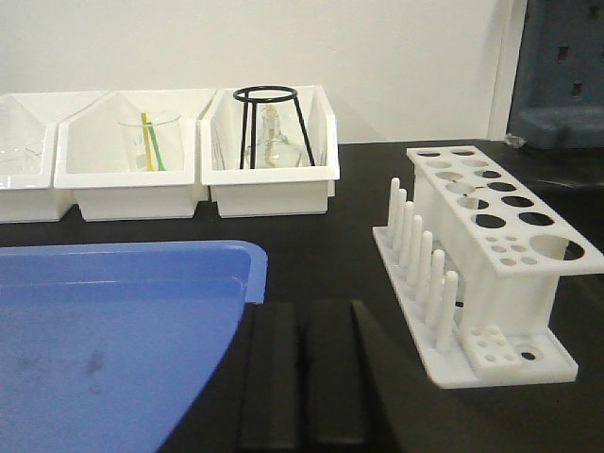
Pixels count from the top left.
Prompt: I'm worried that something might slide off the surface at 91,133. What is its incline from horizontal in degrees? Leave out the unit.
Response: 84

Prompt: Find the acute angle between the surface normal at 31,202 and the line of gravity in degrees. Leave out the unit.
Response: 78

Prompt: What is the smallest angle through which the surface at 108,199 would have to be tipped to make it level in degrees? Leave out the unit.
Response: 79

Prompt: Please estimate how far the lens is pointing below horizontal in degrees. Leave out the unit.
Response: 28

